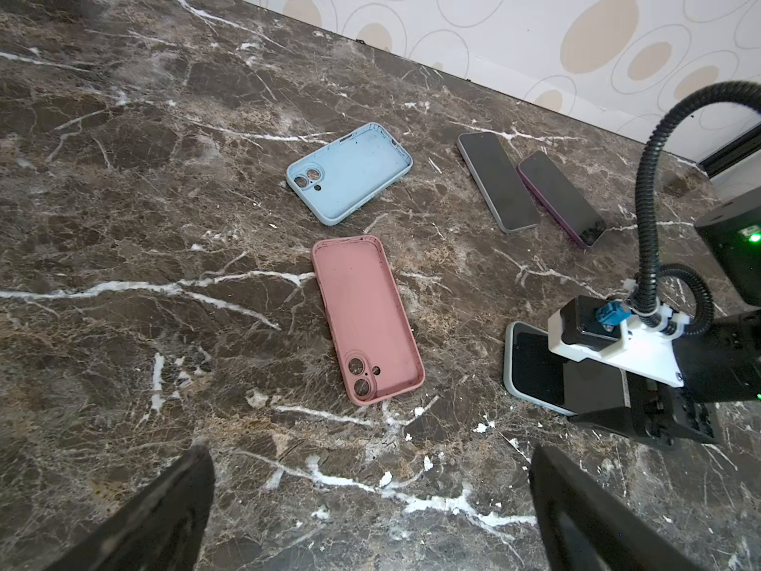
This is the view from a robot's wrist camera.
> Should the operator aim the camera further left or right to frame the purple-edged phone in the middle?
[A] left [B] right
B
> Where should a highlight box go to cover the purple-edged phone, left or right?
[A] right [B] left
A
